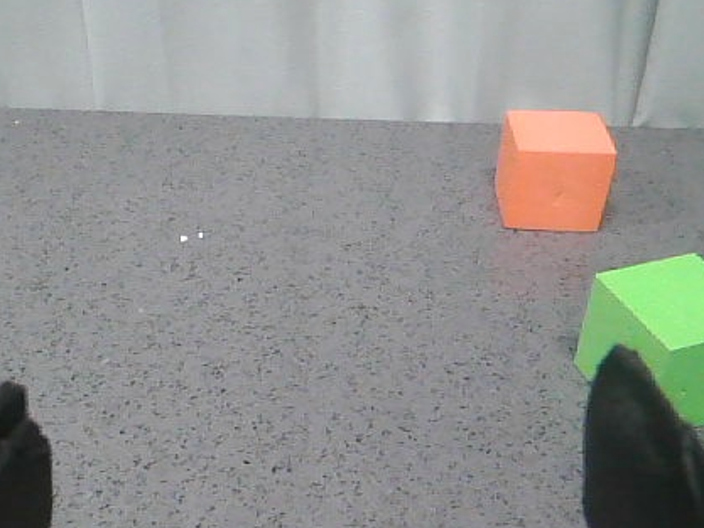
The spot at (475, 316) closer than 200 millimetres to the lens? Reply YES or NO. NO
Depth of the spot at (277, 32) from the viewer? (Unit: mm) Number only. 660
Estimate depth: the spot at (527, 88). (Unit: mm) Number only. 678
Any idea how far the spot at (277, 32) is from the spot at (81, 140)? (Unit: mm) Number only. 177
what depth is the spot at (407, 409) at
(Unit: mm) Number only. 425
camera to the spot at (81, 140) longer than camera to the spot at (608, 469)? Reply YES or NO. YES
